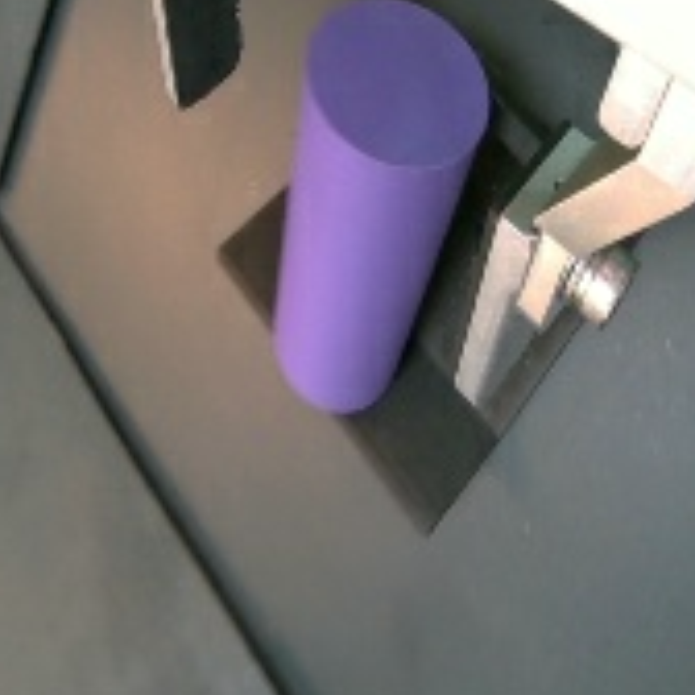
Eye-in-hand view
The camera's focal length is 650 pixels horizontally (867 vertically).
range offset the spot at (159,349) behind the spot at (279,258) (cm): 7.1
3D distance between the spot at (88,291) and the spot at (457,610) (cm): 23.6
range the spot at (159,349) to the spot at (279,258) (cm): 10.5
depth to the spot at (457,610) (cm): 27.4
